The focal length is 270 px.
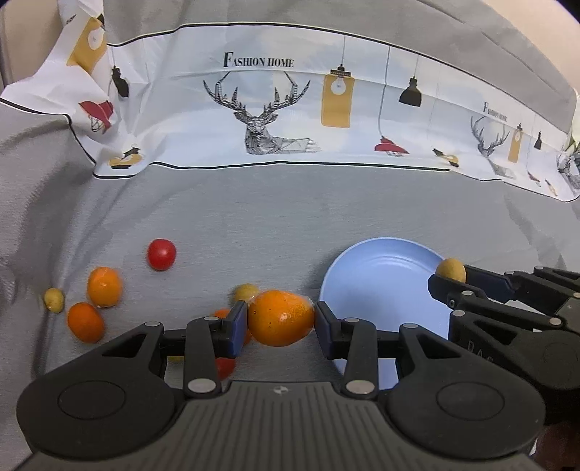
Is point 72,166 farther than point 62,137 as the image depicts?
Yes

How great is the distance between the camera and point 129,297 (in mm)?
239

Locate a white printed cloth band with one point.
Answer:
(276,109)

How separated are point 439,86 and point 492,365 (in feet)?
2.054

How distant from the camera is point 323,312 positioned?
0.409 feet

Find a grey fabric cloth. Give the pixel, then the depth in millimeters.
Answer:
(254, 217), 329 millimeters

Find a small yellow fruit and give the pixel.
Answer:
(53, 300)

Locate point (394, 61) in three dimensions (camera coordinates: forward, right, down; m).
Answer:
(0.421, 0.223, -0.366)

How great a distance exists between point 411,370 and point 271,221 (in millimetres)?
275

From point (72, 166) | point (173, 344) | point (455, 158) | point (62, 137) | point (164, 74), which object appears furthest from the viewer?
point (455, 158)

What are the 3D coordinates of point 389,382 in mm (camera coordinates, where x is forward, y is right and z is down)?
(205, 95, 125)

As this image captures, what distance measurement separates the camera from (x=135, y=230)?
28.7 centimetres

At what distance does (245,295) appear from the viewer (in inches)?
9.56

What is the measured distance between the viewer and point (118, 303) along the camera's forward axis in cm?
23.3

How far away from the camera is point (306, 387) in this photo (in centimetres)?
6.1

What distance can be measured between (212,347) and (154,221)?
0.264 meters

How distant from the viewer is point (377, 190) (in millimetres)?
395

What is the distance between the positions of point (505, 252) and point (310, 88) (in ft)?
1.527

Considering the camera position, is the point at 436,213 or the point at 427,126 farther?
the point at 427,126

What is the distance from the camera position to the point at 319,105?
47.3 cm

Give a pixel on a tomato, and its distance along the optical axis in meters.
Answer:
(161, 254), 0.254 meters
